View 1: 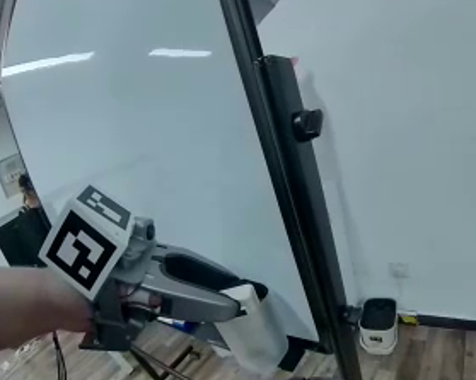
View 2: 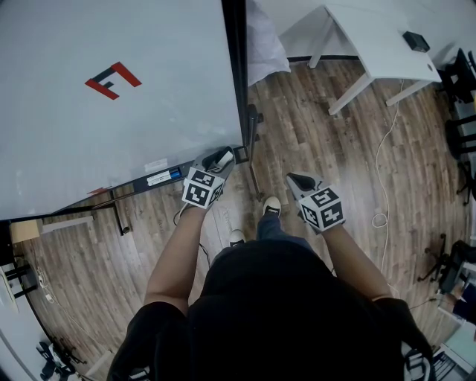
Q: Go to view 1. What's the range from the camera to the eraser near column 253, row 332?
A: Close to 0.270 m.
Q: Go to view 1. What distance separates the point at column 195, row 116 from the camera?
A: Its depth is about 0.283 m.
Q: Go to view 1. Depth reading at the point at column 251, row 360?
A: The point at column 251, row 360 sits about 0.285 m away.
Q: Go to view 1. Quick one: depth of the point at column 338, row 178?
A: It's roughly 1.089 m from the lens.
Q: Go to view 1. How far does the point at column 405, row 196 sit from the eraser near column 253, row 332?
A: That's roughly 0.941 m.
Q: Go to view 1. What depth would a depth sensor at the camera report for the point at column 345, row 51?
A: I'd estimate 0.927 m.
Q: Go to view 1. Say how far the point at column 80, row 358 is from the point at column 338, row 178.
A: It comes to 2.495 m.
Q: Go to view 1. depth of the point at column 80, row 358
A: 1.869 m from the camera.
